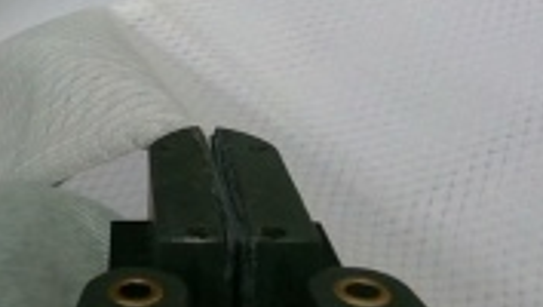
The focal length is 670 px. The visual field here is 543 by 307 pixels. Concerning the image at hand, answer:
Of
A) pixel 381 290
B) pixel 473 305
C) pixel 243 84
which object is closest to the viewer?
pixel 381 290

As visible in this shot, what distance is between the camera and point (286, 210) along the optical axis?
0.289 feet

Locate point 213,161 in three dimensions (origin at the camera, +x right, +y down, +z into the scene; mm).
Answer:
(-10, 1, 107)

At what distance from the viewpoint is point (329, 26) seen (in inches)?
13.59

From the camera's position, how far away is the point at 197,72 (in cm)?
32.4

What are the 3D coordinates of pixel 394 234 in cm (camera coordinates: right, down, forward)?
(4.7, 3.2, 27.9)

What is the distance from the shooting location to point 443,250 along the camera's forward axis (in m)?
0.277

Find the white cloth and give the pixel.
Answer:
[513, 145]

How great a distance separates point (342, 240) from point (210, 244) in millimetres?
201

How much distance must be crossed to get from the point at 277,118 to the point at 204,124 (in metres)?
0.034

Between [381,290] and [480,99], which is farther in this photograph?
[480,99]

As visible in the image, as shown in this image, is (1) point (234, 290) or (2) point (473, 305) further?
(2) point (473, 305)

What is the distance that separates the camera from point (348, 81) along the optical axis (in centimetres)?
32.4

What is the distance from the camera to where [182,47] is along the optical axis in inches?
13.11

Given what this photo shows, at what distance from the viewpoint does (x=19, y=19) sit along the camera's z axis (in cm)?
34.0

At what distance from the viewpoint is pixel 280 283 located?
0.265 feet

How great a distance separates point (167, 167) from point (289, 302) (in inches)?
1.10

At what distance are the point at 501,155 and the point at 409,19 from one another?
0.282ft
